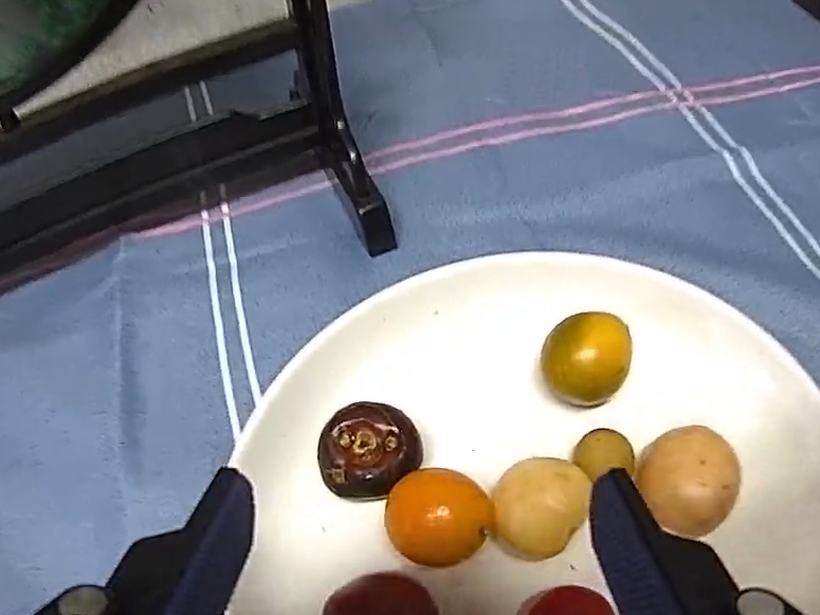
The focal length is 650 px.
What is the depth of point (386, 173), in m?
0.383
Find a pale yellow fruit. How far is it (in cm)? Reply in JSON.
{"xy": [542, 507], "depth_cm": 21.9}
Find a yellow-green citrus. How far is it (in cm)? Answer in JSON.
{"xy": [586, 359], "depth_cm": 25.5}
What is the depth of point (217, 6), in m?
0.896
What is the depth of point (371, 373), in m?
0.279
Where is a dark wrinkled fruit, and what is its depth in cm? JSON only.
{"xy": [369, 451], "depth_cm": 24.8}
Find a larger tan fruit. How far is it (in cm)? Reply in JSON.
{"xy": [690, 481], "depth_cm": 22.1}
